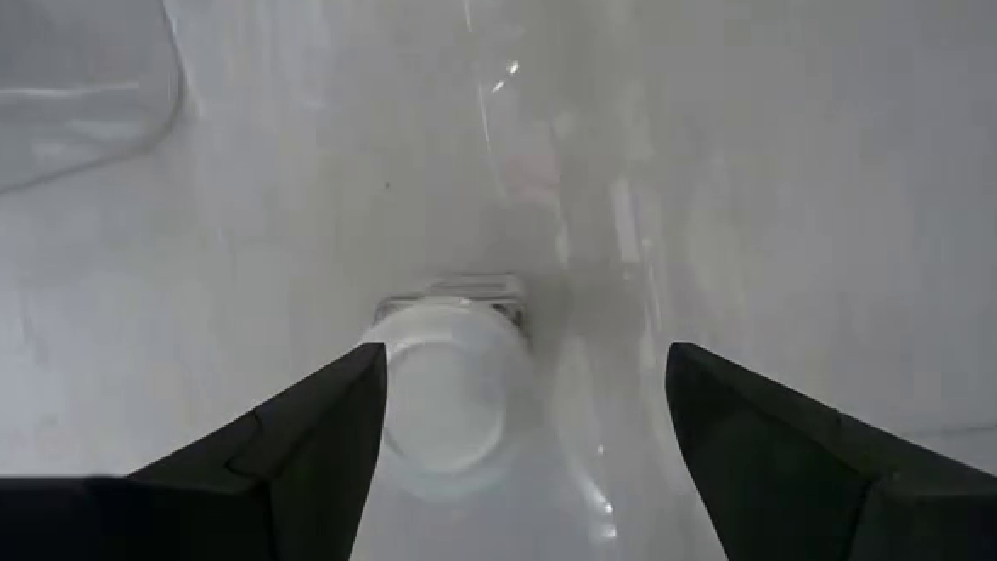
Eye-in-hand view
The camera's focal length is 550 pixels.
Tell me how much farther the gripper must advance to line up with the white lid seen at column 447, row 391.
Moving straight along its axis, the tool tip reaches the level of the white lid seen at column 447, row 391 after 1.8cm.

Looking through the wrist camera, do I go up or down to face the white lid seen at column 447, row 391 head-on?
In the wrist camera frame, the gripper points at the white lid seen at column 447, row 391 by going down.

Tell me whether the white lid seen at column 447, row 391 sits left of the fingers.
yes

